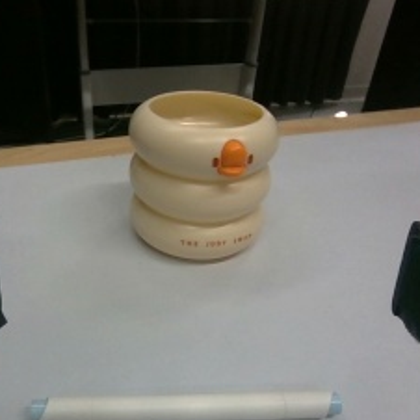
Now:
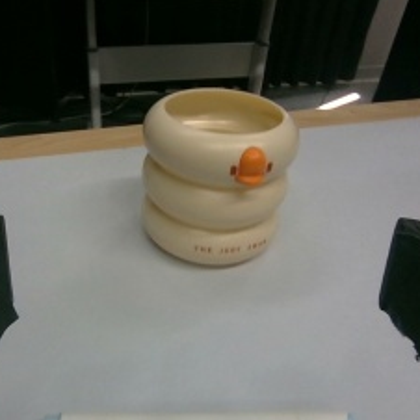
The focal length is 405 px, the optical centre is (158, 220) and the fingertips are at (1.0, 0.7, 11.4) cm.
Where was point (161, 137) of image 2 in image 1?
[145, 133]
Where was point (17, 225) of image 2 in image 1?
[7, 231]
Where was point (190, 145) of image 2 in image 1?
[173, 140]
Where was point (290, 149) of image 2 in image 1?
[271, 143]
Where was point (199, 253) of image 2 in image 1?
[186, 247]
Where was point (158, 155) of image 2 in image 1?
[144, 152]
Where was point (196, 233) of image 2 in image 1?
[182, 227]
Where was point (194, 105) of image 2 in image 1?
[178, 105]
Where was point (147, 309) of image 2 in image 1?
[136, 303]
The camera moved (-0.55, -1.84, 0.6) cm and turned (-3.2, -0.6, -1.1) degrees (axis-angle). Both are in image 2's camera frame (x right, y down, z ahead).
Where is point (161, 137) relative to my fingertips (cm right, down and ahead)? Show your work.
In image 1: (145, 133)
Lens distortion: small
Corrected for the turn = (145, 133) rotated by (3.2, 0.6, 1.1) degrees = (151, 109)
Shift in y = 109 - 137 = -28 px
Pixels from centre = 109 - 220 = -111 px
Depth = (focal length * move down - pixels from centre * move ahead) / shift = (405 * (-1.84) - (-111) * 0.6) / (-28) = (-745.2 - (-66.6)) / (-28) = -678.6 / (-28) = 24.2 cm
Right of the camera = (x - centre x) * depth / focal length = (161 - 158) * 24.2 / 405 = 0.2 cm
Down from the camera = (y - centre y) * depth / focal length = (137 - 220) * 24.2 / 405 = -5.0 cm
Offset = (right, down, depth) - fingertips = (0.2, -5.0, 24.2) - (1.0, 0.7, 11.4) = (-0.8, -5.7, 12.8) cm
Between the fingers? no
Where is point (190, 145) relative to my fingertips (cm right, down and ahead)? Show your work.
In image 1: (173, 140)
Lens distortion: small
Corrected for the turn = (173, 140) rotated by (3.2, 0.6, 1.1) degrees = (179, 117)
Shift in y = 117 - 145 = -28 px
Pixels from centre = 117 - 220 = -103 px
Depth = (focal length * move down - pixels from centre * move ahead) / shift = (405 * (-1.84) - (-103) * 0.6) / (-28) = (-745.2 - (-61.8)) / (-28) = -683.4 / (-28) = 24.4 cm
Right of the camera = (x - centre x) * depth / focal length = (190 - 158) * 24.4 / 405 = 1.9 cm
Down from the camera = (y - centre y) * depth / focal length = (145 - 220) * 24.4 / 405 = -4.5 cm
Offset = (right, down, depth) - fingertips = (1.9, -4.5, 24.4) - (1.0, 0.7, 11.4) = (0.9, -5.2, 13.0) cm
Between the fingers? no
